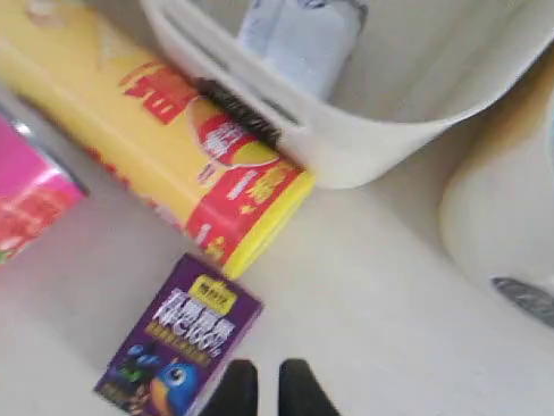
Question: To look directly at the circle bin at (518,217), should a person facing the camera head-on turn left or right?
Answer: Left

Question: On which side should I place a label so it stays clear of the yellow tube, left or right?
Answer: Right

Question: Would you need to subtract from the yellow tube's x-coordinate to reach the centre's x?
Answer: No

